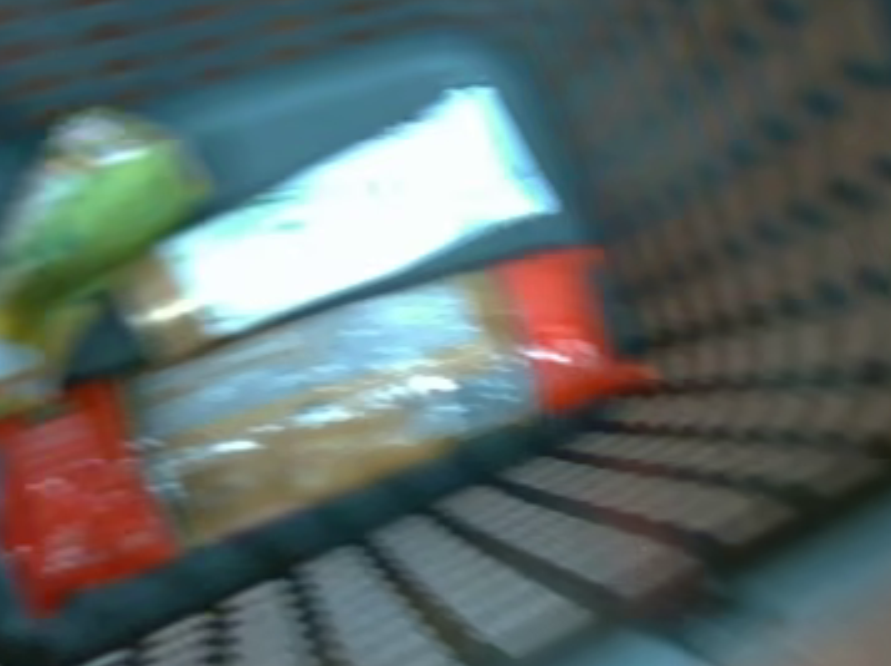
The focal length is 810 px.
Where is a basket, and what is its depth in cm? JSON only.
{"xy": [754, 115], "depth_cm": 31.5}
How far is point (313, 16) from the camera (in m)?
0.36
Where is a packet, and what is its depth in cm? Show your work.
Location: (183, 452)
Opposite edges: (276, 327), (340, 495)
Size in the image = sqrt((340 - 276)**2 + (495 - 327)**2) = 180 px
True size ~ 8.4 cm
Depth = focal length * true size / size in the image = 810 * 8.4 / 180 = 37.8 cm
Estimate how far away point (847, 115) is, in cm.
28.0
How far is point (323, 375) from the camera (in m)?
0.38
